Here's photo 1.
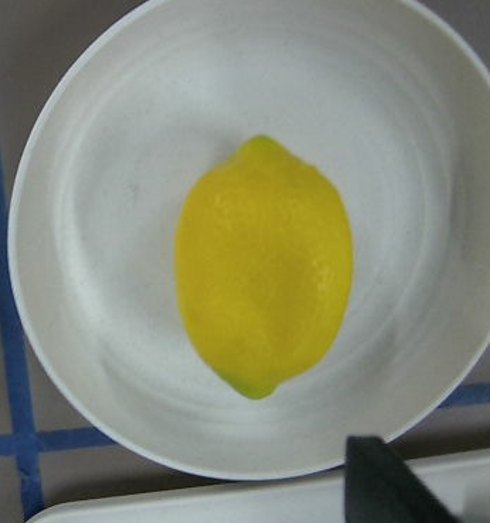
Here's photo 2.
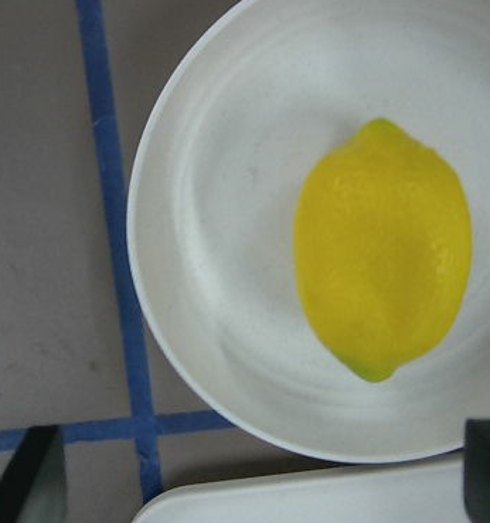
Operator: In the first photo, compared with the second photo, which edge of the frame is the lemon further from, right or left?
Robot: right
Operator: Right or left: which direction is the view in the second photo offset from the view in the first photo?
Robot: left
